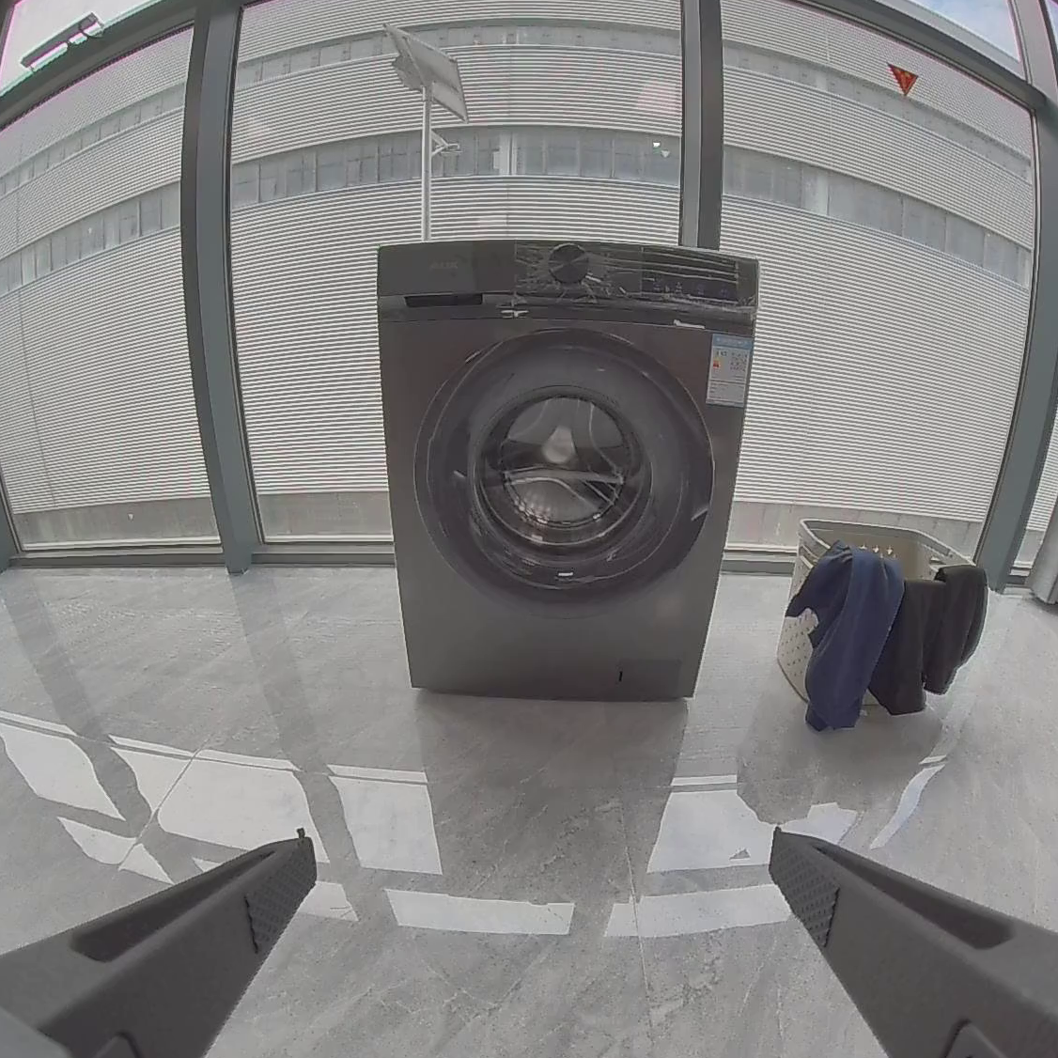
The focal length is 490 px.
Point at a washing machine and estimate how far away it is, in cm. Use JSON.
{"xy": [561, 384], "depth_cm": 70.2}
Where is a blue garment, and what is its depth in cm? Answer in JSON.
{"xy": [855, 599], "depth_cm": 78.7}
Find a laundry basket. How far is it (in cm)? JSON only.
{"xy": [918, 554], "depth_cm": 99.9}
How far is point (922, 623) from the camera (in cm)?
80.8
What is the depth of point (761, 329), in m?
1.328
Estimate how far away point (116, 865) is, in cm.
56.9
